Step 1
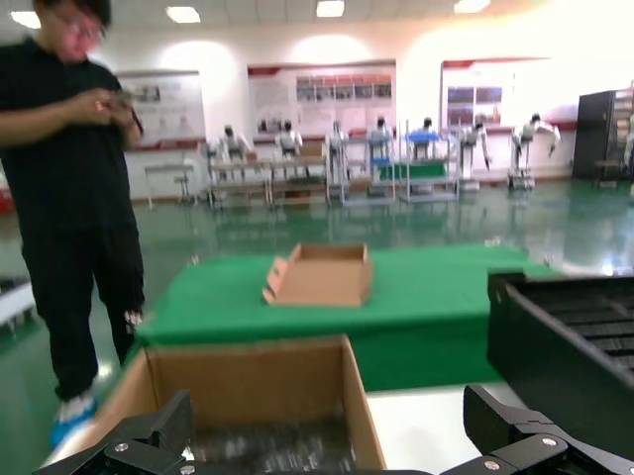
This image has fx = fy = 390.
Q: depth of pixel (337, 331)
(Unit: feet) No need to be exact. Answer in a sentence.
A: That's 3 ft.
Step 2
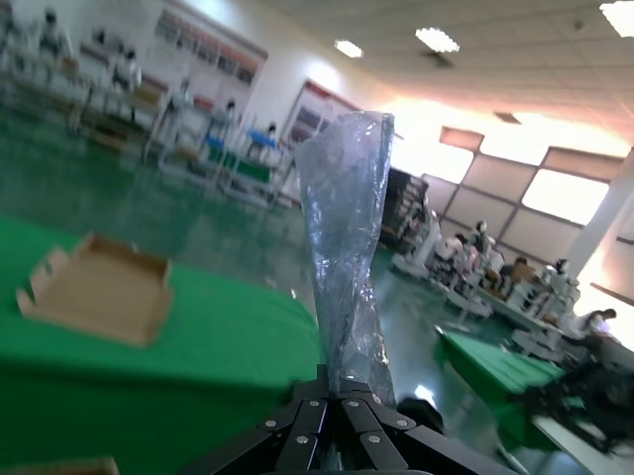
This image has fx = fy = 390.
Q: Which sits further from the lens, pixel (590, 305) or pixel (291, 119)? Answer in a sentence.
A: It's pixel (291, 119).
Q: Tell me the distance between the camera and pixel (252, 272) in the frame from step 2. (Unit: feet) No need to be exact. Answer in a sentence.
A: Pixel (252, 272) in the frame from step 2 sits about 13 ft away.
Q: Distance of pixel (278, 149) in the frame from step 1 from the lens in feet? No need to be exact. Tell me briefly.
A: 22 ft from the camera.
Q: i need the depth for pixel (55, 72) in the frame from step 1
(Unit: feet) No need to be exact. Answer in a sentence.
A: That's 4 ft.
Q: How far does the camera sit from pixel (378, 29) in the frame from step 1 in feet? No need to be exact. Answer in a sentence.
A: I'd say 22 ft.
